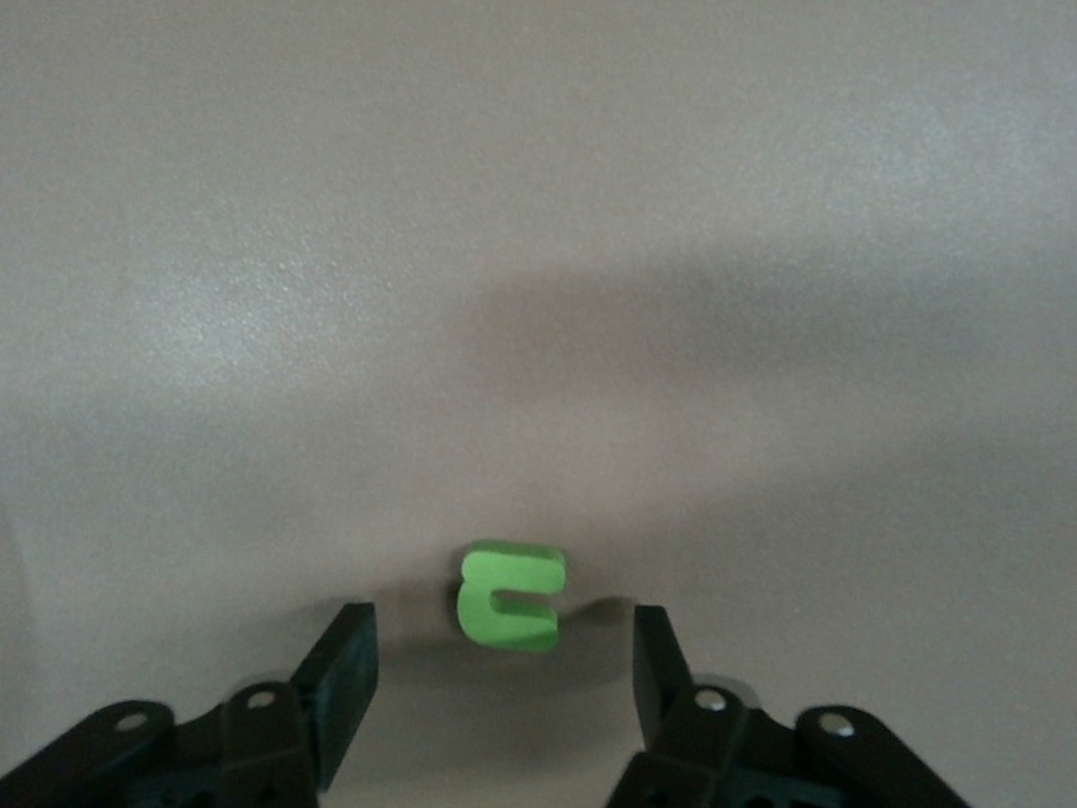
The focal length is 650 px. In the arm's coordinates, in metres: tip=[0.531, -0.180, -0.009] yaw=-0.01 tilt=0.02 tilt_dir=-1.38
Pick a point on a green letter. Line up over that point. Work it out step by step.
Green letter: pixel (480, 596)
Going straight down, the gripper lands at: (502, 657)
Error right in the image ~ -0.004 m
Error up in the image ~ 0.021 m
Image right, in the arm's axes = (cos(yaw), sin(yaw)) = (cos(-0.01), sin(-0.01)) = (1.000, -0.010)
Image up, in the arm's axes = (-sin(yaw), cos(yaw)) = (0.010, 1.000)
Move = error right * image right + error up * image up = -0.004 * (1.000, -0.010) + 0.021 * (0.010, 1.000) = (-0.004, 0.021) m
Goal = tip + move = (0.531, -0.180) + (-0.004, 0.021) = (0.527, -0.159) m
Length of the move = sqrt((-0.004)**2 + 0.021**2) = 0.021 m
Lined up to begin with (within 0.02 m)? 0.021 >= 0.02, so no
